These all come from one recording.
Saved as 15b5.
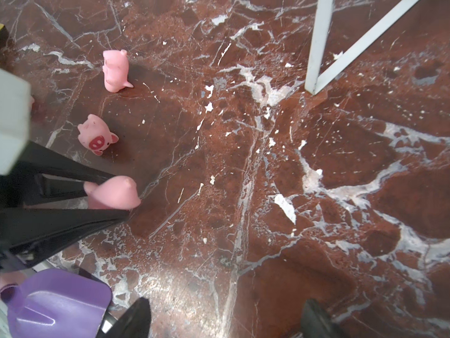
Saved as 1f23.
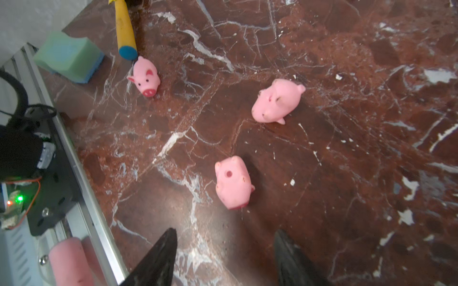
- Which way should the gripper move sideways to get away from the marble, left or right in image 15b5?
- left
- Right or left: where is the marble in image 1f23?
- right
